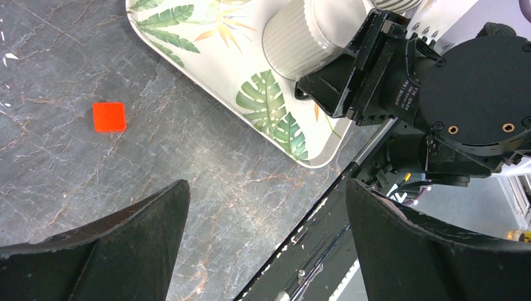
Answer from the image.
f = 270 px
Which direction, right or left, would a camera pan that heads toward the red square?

left

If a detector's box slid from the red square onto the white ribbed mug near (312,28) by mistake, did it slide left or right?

right

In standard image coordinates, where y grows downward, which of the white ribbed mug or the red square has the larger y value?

the red square

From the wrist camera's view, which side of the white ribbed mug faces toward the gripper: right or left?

left

